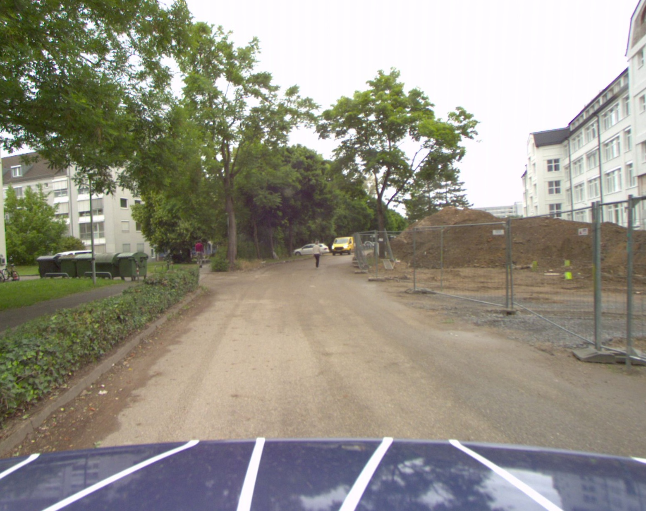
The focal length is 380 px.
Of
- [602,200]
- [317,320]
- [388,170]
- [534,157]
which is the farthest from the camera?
[534,157]

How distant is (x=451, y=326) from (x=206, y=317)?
213 inches

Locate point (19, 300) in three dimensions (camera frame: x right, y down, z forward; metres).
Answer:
(-9.64, 1.44, 10.51)

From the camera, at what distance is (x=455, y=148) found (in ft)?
67.7

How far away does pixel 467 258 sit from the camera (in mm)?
20107

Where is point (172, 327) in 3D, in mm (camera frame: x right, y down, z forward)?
(-3242, 1529, 7598)

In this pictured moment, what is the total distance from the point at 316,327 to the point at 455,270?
43.2ft

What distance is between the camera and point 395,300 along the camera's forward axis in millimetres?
11478

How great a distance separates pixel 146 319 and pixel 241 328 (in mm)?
1949

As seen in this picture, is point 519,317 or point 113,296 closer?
point 519,317

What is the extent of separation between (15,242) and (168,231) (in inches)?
552

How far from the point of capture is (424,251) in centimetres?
2455

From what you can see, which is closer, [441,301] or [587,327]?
[587,327]

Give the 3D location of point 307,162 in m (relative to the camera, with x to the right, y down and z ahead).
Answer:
(-1.63, -8.13, 33.15)

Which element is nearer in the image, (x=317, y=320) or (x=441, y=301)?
(x=317, y=320)

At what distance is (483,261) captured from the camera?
759 inches

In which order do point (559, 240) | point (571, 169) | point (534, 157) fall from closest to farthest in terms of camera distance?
point (559, 240) < point (571, 169) < point (534, 157)

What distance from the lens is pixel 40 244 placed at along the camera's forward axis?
3351cm

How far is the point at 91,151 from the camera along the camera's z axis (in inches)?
158

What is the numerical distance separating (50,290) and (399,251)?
2157 cm

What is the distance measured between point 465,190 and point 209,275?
70309 mm

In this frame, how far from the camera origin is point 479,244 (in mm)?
20424

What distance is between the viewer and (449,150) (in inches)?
796
